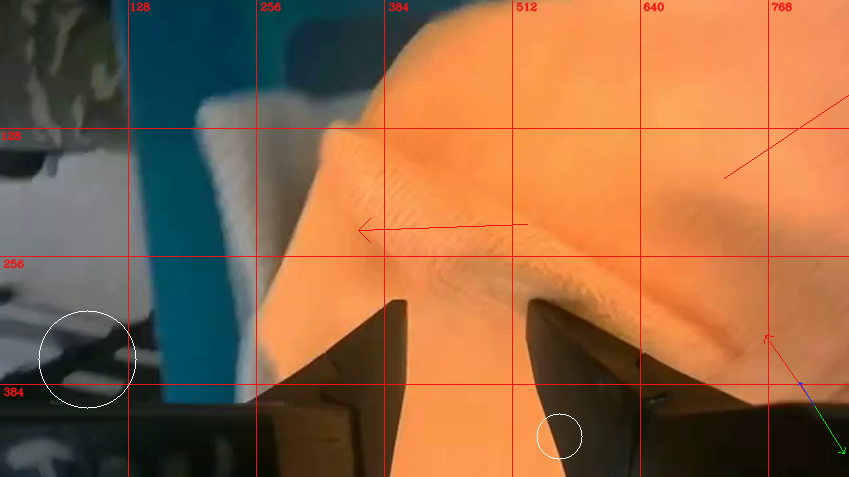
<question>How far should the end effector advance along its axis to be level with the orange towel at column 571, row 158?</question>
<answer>Around 0.009 m.</answer>
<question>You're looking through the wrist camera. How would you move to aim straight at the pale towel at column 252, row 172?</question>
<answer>0.067 m left and 0.027 m up.</answer>
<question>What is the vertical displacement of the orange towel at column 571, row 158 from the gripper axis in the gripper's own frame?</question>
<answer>0.038 m up.</answer>
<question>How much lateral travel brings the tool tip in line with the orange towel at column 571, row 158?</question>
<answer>0.025 m right.</answer>
